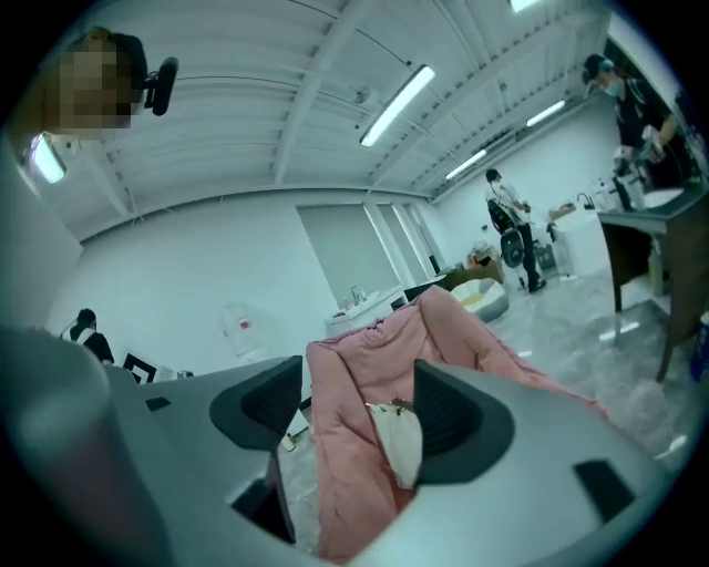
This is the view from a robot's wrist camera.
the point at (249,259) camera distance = 1.701 m
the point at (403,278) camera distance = 3.169 m
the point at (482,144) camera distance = 2.678 m
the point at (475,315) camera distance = 1.627 m
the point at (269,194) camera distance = 2.075 m
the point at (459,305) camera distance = 0.564 m
